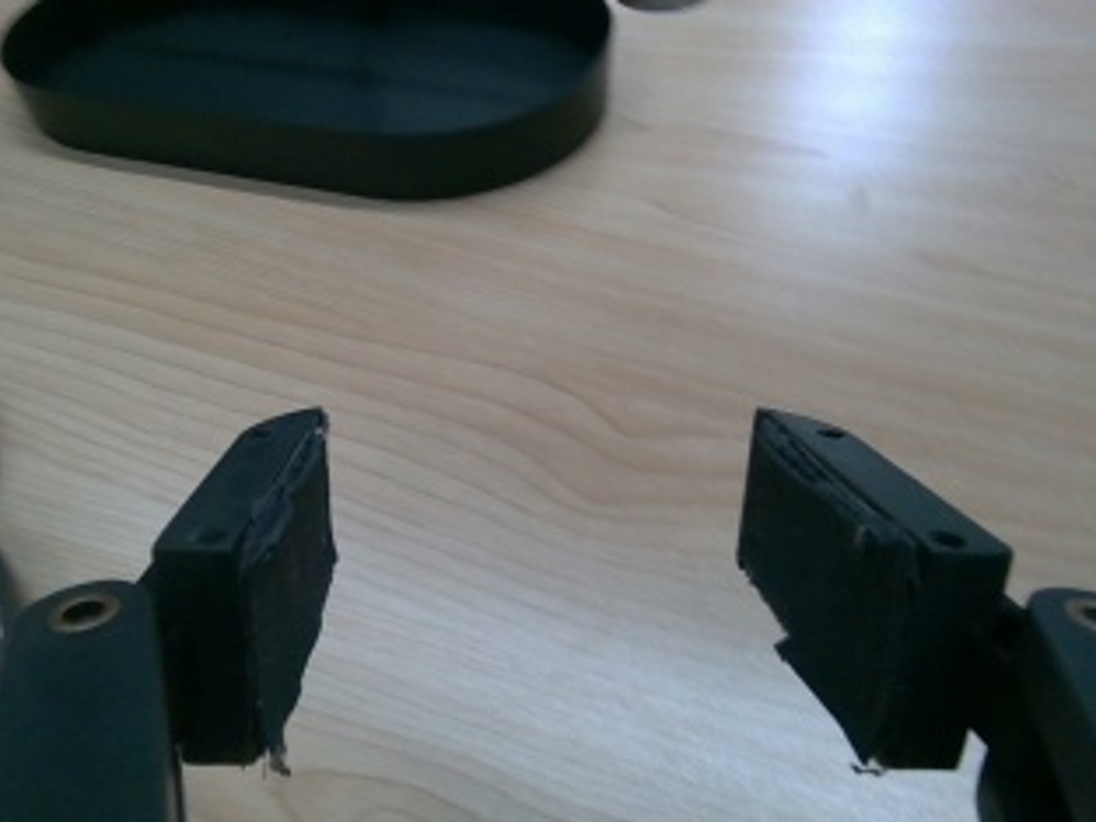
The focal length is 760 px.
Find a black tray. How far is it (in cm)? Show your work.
Location: (393, 96)
Endpoints: (26, 99), (604, 99)
Span in pixels = 604 - 26 = 578 px
Physical span: about 25.3 cm
Distance = focal length * physical span / span in pixels = 760 * 25.3 / 578 = 33.3 cm
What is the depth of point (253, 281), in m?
0.28
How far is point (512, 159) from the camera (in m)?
0.29
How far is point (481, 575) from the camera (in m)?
0.20
